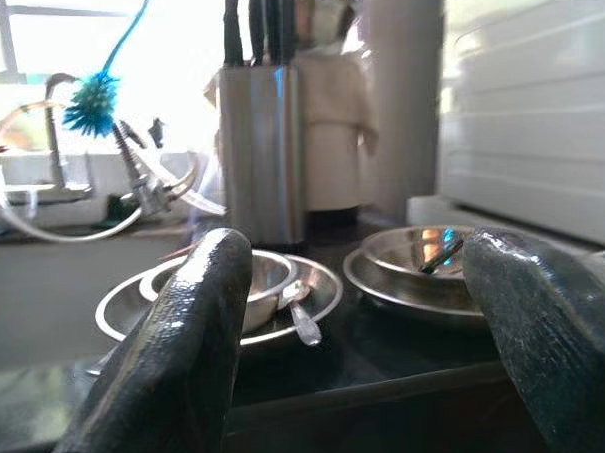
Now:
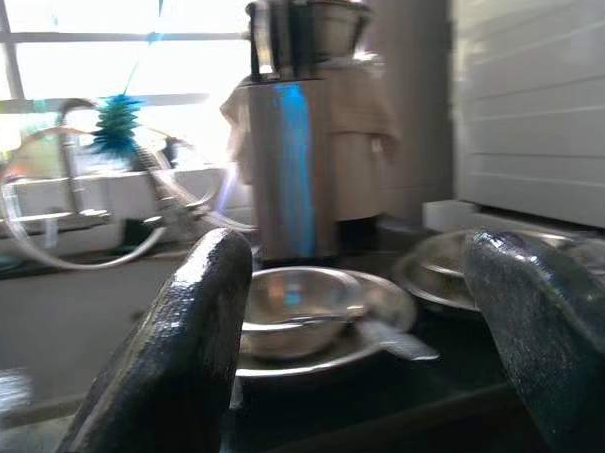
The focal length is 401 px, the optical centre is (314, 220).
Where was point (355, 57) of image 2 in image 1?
[344, 47]
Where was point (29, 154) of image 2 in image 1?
[17, 126]
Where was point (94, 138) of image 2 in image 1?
[67, 113]
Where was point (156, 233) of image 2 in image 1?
[136, 211]
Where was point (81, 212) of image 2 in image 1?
[66, 186]
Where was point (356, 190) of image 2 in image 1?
[334, 181]
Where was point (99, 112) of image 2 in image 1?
[77, 88]
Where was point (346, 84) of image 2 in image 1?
[329, 74]
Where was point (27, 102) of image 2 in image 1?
[20, 75]
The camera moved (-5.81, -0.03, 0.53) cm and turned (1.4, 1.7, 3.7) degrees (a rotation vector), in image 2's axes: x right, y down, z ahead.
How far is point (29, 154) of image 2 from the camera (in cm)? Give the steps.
Same point in image 1: (17, 126)
Lens distortion: small
Without the rotation = (17, 126) rotated by (-1.4, -1.7, -3.7) degrees = (-6, 154)
Disparity in x = -6 - 29 = -35 px
Pixels from centre = -6 - 314 = -320 px
Depth = (focal length * move right - pixels from centre * move ahead) / disparity = (401 * (-5.81) - (-320) * 0.53) / (-35) = (-2329.81 - (-169.6)) / (-35) = -2160.21 / (-35) = 61.7 cm
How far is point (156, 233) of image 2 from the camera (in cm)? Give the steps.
Same point in image 1: (136, 211)
Lens distortion: small
Without the rotation = (136, 211) rotated by (-1.4, -1.7, -3.7) degrees = (122, 233)
Disparity in x = 122 - 156 = -34 px
Pixels from centre = 122 - 314 = -192 px
Depth = (focal length * move right - pixels from centre * move ahead) / disparity = (401 * (-5.81) - (-192) * 0.53) / (-34) = (-2329.81 - (-101.76)) / (-34) = -2228.05 / (-34) = 65.5 cm
